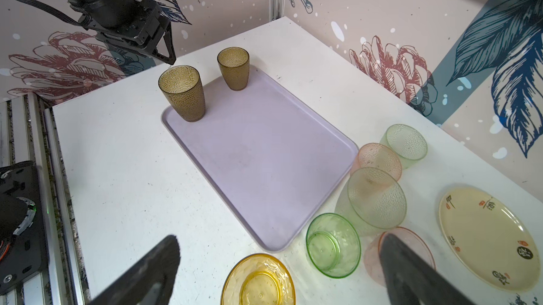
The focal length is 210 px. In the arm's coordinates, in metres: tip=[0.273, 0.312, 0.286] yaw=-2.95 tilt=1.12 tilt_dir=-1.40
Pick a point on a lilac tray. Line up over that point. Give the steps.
Lilac tray: at (272, 156)
Where the gripper would land: (271, 279)
Offset right in the picture ~ -0.003 m
Offset up in the picture ~ 0.197 m
Picture right, in the arm's axes = (cos(yaw), sin(yaw)) = (cos(-2.95), sin(-2.95)) = (-0.982, -0.190)
Picture up, in the arm's axes = (-sin(yaw), cos(yaw)) = (0.190, -0.982)
Move = offset right * picture right + offset up * picture up = -0.003 * (-0.982, -0.190) + 0.197 * (0.190, -0.982) = (0.040, -0.193) m
Target = tip + move = (0.273, 0.312) + (0.040, -0.193) = (0.313, 0.119) m
Length of the move = sqrt(0.040**2 + (-0.193)**2) = 0.197 m
Lined up before moving (within 0.02 m)? 0.197 >= 0.02, so no
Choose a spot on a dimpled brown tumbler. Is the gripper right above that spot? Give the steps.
Dimpled brown tumbler: at (179, 80)
Where the gripper would land: (271, 279)
Offset right in the picture ~ -0.207 m
Offset up in the picture ~ 0.328 m
Picture right, in the arm's axes = (cos(yaw), sin(yaw)) = (cos(-2.95), sin(-2.95)) = (-0.982, -0.190)
Picture up, in the arm's axes = (-sin(yaw), cos(yaw)) = (0.190, -0.982)
Move = offset right * picture right + offset up * picture up = -0.207 * (-0.982, -0.190) + 0.328 * (0.190, -0.982) = (0.266, -0.283) m
Target = tip + move = (0.273, 0.312) + (0.266, -0.283) = (0.539, 0.029) m
Length of the move = sqrt(0.266**2 + (-0.283)**2) = 0.388 m
Lined up (within 0.02 m)? 0.388 >= 0.02, so no
